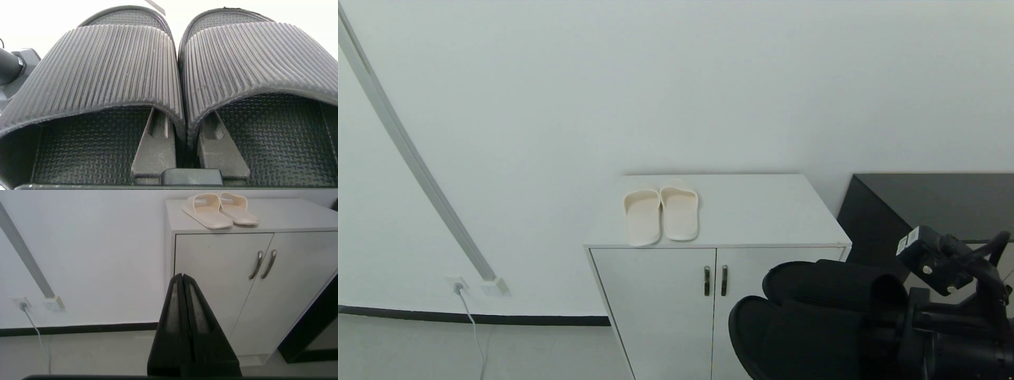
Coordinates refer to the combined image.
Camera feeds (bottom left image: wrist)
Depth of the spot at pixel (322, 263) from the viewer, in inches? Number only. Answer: 16.2
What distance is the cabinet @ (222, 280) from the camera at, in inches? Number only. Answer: 16.3
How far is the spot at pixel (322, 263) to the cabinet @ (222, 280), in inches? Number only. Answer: 9.8
